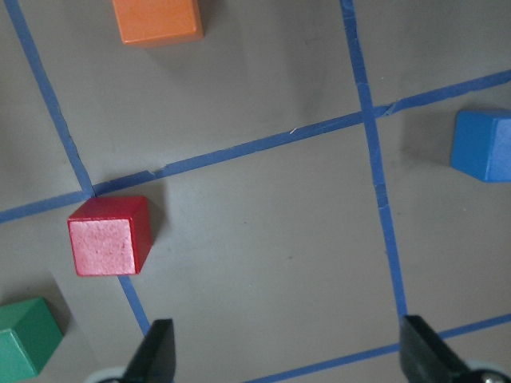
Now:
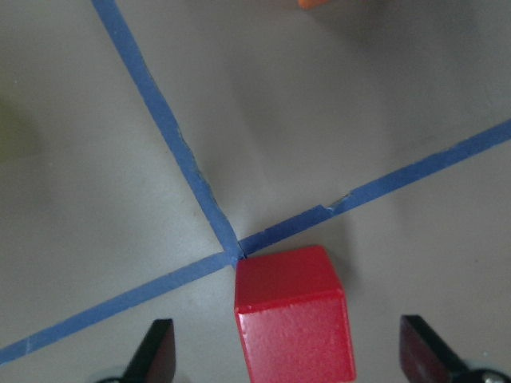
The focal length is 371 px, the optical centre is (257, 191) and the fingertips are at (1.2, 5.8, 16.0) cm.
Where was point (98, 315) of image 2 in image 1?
out of view
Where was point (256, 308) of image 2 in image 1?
[81, 219]
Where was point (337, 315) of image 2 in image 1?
[128, 231]
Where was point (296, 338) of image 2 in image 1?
[103, 241]
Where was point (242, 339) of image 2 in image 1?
[71, 238]
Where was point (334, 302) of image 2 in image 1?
[128, 222]
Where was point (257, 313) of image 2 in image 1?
[80, 223]
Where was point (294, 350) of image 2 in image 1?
[101, 249]
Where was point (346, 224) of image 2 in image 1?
[163, 185]
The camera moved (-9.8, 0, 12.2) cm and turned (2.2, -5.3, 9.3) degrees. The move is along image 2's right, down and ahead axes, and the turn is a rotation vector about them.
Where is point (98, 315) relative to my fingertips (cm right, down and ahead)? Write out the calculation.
In image 1: out of view, so can't triangulate
Estimated depth ≈ 21.5 cm
Right of the camera = (x - centre x) · depth / focal length = (98 - 257) · 21.5 / 371 = -9.2 cm
Down from the camera = (y - centre y) · depth / focal length = (315 - 191) · 21.5 / 371 = 7.2 cm
Offset = (right, down, depth) - fingertips = (-9.2, 7.2, 21.5) - (1.2, 5.8, 16.0) = (-10.4, 1.4, 5.5) cm
Between the fingers? no
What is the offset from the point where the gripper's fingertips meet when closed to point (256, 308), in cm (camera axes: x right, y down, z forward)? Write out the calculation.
In image 1: (81, 219)
Lens distortion: small
With the camera's turn undone = (81, 219) rotated by (-2.2, 5.3, -9.3) degrees = (128, 256)
Parallax in x = 128 - 256 = -128 px
Pixels from centre = 128 - 257 = -129 px
Depth = (focal length · move right - pixels from centre · move ahead) / parallax = (371 · (-9.8) - (-129) · 12.2) / (-128) = (-3635.8 - (-1573.8)) / (-128) = -2062 / (-128) = 16.1 cm
Right of the camera = (x - centre x) · depth / focal length = (256 - 257) · 16.1 / 371 = 0.0 cm
Down from the camera = (y - centre y) · depth / focal length = (308 - 191) · 16.1 / 371 = 5.1 cm
Offset = (right, down, depth) - fingertips = (0.0, 5.1, 16.1) - (1.2, 5.8, 16.0) = (-1.2, -0.7, 0.1) cm
Between the fingers? yes
